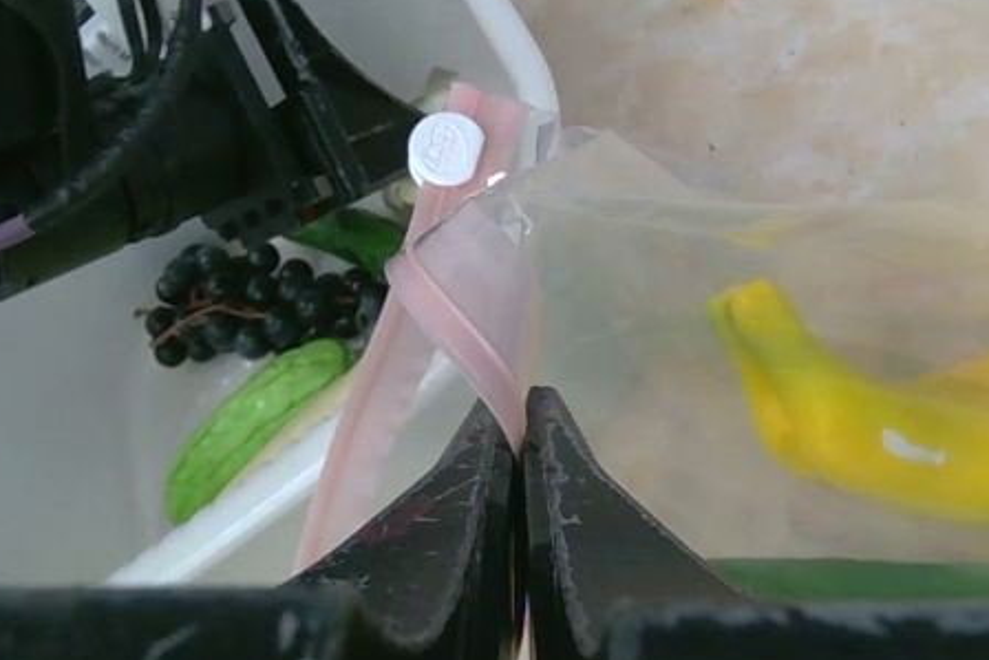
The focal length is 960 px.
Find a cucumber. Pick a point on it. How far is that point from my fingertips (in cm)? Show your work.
Where the fingertips would meet: at (522, 406), depth ≈ 14.9 cm
Cucumber: at (290, 382), depth ≈ 44.2 cm
Forward = object depth − fingertip depth = 44.2 − 14.9 = 29.3 cm
Right of the fingertips ≈ -11.5 cm
Down from the fingertips ≈ 3.0 cm
Total distance = √(forward² + right² + down²) = √(29.3² + (-11.5)² + 3.0²) = 31.6 cm
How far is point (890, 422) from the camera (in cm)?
24.5
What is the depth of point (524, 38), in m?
0.315
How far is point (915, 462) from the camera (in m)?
0.244
